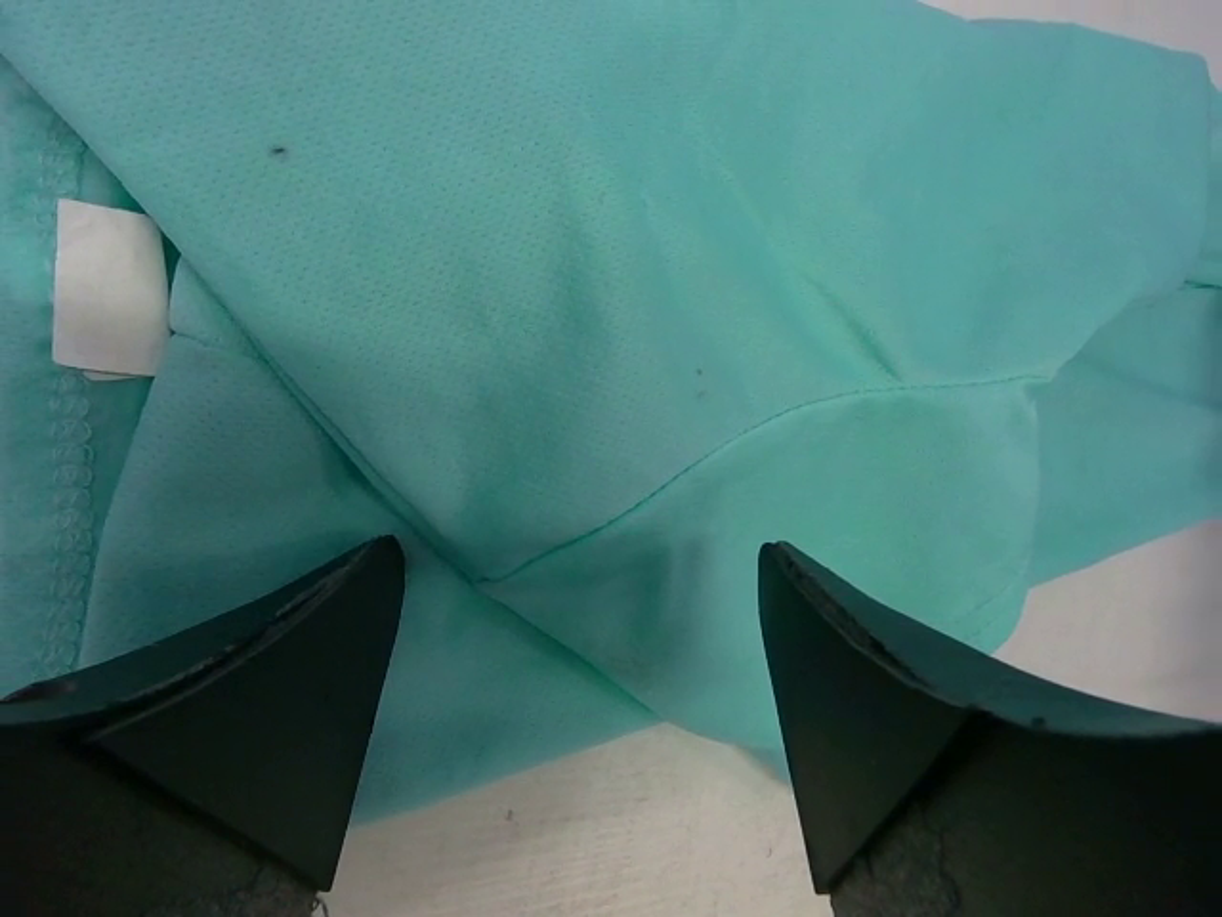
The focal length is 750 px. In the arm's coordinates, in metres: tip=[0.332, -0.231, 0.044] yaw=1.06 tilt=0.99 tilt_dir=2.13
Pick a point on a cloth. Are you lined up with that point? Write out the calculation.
Cloth: at (596, 297)
Spot straight below the gripper: (531, 540)
Offset right in the picture ≈ 0.016 m
Offset up in the picture ≈ 0.054 m
Picture right, in the arm's axes = (cos(yaw), sin(yaw)) = (cos(1.06), sin(1.06)) = (0.489, 0.872)
Picture up, in the arm's axes = (-sin(yaw), cos(yaw)) = (-0.872, 0.489)
Move = offset right × picture right + offset up × picture up = 0.016 × (0.489, 0.872) + 0.054 × (-0.872, 0.489) = (-0.039, 0.040) m
Goal = tip + move = (0.332, -0.231) + (-0.039, 0.040) = (0.293, -0.191) m
Length of the move = √((-0.039)² + 0.040²) = 0.056 m
Lined up (within 0.02 m)? 0.056 ≥ 0.02, so no
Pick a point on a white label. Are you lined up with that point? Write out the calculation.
White label: at (111, 291)
Spot straight below the gripper: (531, 540)
Offset right in the picture ≈ -0.076 m
Offset up in the picture ≈ 0.048 m
Picture right, in the arm's axes = (cos(yaw), sin(yaw)) = (cos(1.06), sin(1.06)) = (0.489, 0.872)
Picture up, in the arm's axes = (-sin(yaw), cos(yaw)) = (-0.872, 0.489)
Move = offset right × picture right + offset up × picture up = -0.076 × (0.489, 0.872) + 0.048 × (-0.872, 0.489) = (-0.079, -0.043) m
Goal = tip + move = (0.332, -0.231) + (-0.079, -0.043) = (0.253, -0.274) m
Length of the move = √((-0.079)² + (-0.043)²) = 0.090 m
Lined up (within 0.02 m)? 0.090 ≥ 0.02, so no
